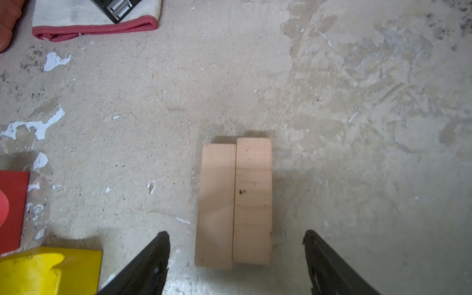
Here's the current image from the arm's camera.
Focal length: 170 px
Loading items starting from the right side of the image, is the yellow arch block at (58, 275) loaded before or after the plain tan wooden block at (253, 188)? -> after
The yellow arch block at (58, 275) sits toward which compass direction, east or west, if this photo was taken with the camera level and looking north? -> west
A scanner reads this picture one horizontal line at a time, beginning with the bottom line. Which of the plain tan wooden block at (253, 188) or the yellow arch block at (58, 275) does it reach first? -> the yellow arch block
